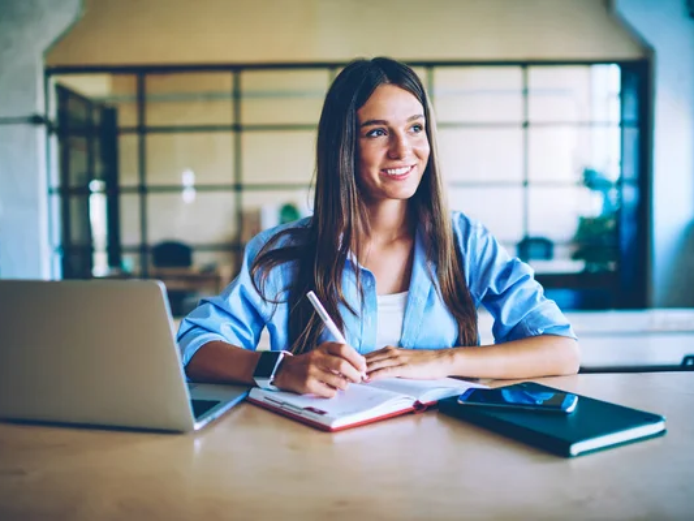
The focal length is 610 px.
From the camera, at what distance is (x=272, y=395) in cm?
107

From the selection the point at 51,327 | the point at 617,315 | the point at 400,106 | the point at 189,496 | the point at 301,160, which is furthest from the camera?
the point at 301,160

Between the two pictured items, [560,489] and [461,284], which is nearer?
[560,489]

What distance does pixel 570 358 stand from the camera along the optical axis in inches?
50.8

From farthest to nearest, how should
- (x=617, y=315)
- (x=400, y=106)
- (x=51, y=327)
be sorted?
1. (x=617, y=315)
2. (x=400, y=106)
3. (x=51, y=327)

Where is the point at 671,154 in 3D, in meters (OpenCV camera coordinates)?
(3.48, -1.14, 6.54)

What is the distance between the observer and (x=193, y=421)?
2.91 ft

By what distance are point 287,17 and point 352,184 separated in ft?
18.6

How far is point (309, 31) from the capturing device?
6621 mm

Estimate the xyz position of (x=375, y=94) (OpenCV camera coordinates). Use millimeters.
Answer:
(70, -407, 1484)

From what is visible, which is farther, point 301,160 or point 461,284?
point 301,160

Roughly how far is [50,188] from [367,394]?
6.72 metres

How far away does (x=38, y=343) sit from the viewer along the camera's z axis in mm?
846

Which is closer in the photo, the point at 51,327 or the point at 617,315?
the point at 51,327

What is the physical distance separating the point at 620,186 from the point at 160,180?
555 centimetres

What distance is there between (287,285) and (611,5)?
6501 millimetres

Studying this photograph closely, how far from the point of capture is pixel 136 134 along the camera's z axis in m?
7.41

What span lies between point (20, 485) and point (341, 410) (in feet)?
1.46

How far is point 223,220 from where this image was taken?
25.6 feet

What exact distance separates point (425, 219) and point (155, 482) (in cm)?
104

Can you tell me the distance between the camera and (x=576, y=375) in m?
1.28

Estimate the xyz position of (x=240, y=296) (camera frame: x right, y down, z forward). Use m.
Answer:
(-0.26, 0.09, 1.46)

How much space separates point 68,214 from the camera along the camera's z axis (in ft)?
23.2
